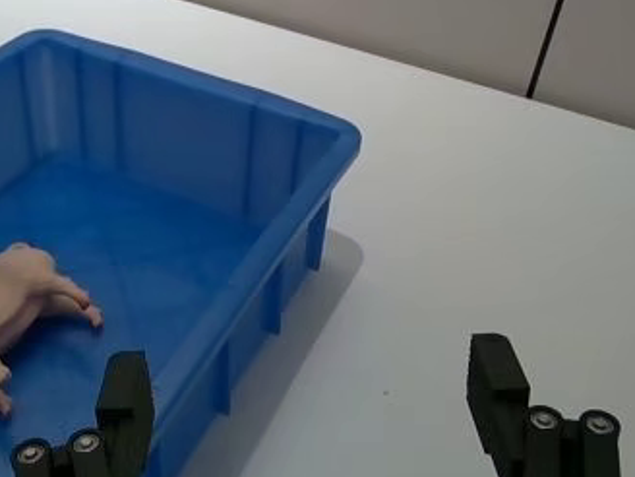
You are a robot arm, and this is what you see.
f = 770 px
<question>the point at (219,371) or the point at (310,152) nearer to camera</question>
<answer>the point at (219,371)</answer>
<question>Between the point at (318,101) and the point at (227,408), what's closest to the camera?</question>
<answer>the point at (227,408)</answer>
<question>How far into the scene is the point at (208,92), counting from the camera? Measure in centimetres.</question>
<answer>roughly 34.5 centimeters</answer>
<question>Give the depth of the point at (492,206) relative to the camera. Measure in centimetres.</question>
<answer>roughly 42.6 centimeters</answer>
